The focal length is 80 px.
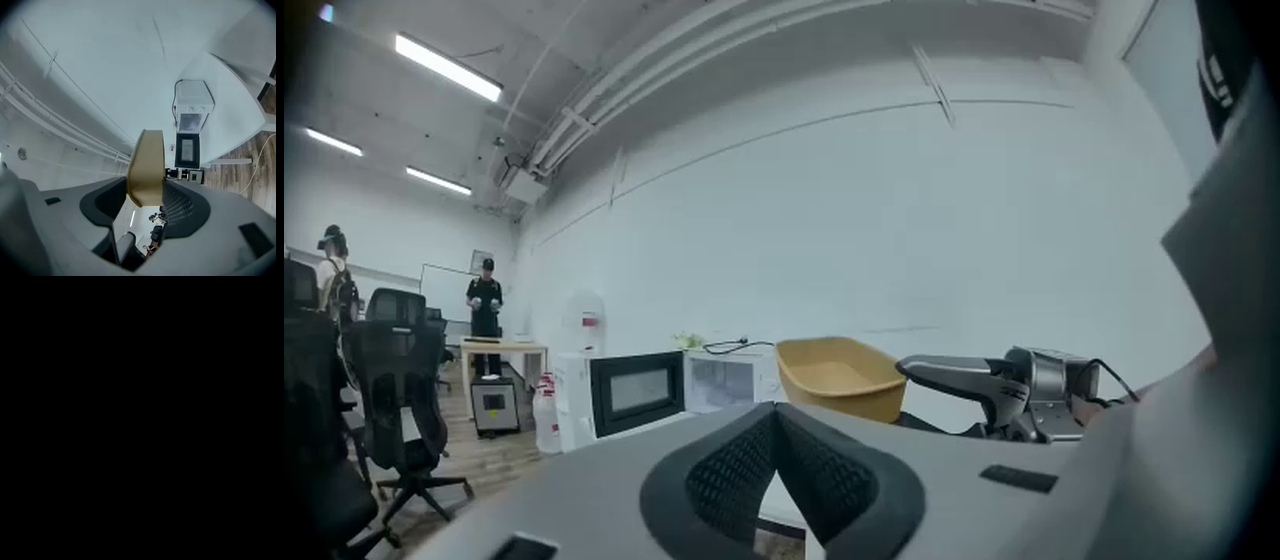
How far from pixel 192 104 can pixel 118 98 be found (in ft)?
3.13

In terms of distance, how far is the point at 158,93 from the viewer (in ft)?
2.78

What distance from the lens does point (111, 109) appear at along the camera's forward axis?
135.5 centimetres

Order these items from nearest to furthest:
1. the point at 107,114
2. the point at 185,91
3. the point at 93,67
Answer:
1. the point at 185,91
2. the point at 93,67
3. the point at 107,114

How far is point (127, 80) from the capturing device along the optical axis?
31.12 inches

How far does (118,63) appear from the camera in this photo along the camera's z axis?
617mm

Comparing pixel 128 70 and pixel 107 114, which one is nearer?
pixel 128 70

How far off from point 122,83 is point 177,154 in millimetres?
1020

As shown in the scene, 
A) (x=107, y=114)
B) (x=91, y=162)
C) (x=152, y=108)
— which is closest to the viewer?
(x=152, y=108)

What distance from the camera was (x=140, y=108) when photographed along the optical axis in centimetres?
117.4

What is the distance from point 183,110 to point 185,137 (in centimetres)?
40.1

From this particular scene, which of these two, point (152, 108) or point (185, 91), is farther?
point (152, 108)

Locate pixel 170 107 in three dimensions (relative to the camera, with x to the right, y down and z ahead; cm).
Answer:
(42.5, -40.8, 99.7)

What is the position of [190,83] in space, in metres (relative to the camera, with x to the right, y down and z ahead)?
(0.463, -0.493, 0.560)

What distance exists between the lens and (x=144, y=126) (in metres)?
1.62

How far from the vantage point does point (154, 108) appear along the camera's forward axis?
1.10 m

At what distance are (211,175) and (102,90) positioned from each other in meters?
3.23

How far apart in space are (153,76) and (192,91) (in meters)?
0.40

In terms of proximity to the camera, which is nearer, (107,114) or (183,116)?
(183,116)

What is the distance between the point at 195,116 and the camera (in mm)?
628

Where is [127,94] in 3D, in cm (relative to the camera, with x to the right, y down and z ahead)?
(-14.1, -56.2, 98.0)

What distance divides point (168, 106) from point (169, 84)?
318 mm

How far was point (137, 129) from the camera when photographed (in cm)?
183.6
